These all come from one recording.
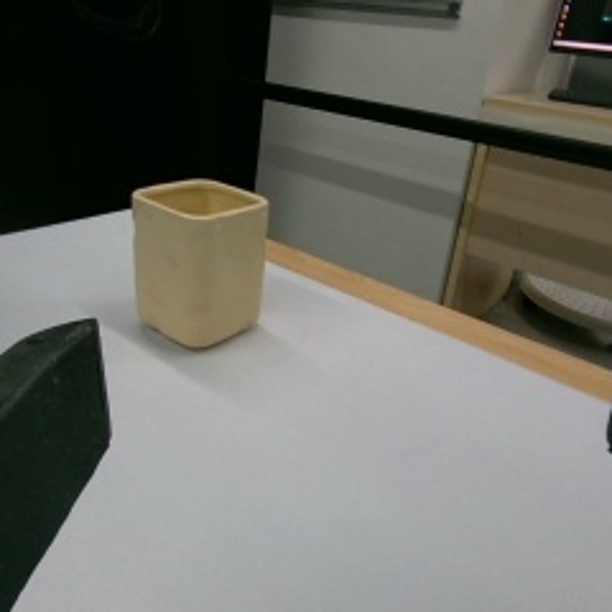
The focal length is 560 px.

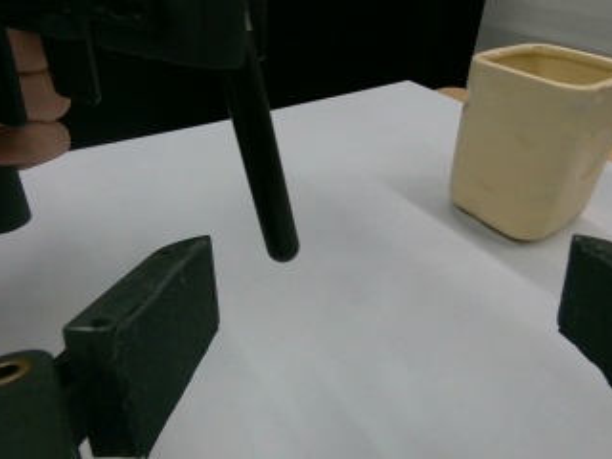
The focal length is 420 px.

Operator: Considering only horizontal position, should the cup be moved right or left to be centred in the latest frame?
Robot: Left.
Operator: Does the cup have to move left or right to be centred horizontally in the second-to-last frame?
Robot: Right.
